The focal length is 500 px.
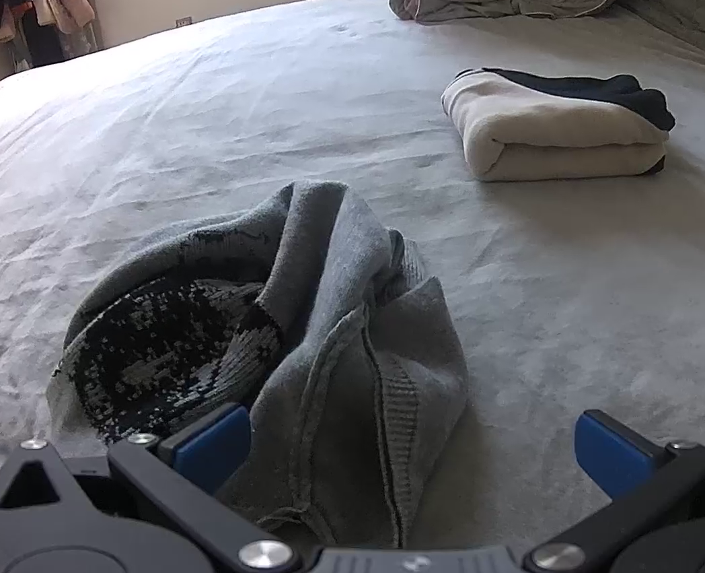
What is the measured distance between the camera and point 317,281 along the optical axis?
0.235 metres

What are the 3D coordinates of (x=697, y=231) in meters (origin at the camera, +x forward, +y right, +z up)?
(0.302, 0.250, 0.041)

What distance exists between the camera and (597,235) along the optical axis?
31.9cm

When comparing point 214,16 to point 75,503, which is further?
point 214,16

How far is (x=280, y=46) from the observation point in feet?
2.791

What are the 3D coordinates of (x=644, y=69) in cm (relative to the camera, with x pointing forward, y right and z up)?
(55.0, 38.7, 30.1)

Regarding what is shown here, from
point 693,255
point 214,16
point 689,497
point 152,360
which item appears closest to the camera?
point 689,497

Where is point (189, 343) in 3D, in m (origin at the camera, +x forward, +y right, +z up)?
(0.230, -0.078, -0.027)

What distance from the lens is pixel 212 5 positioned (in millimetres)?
2083

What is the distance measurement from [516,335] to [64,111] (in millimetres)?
968

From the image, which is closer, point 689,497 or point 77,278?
point 689,497

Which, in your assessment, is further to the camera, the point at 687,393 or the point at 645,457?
the point at 687,393

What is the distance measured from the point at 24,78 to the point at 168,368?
5.361 feet

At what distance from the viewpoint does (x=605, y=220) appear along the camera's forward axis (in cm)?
32.9

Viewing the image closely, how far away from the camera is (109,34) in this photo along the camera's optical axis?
6.922 feet

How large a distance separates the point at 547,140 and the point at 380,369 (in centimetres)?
26.1

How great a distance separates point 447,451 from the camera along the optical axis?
8.52 inches

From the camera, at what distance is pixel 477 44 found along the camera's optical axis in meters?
0.689

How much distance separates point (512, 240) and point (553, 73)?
1.180ft

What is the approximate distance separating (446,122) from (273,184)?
0.607 feet

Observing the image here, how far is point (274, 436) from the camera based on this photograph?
19.6cm

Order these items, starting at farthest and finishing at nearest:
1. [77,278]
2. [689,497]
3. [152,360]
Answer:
[77,278] > [152,360] > [689,497]
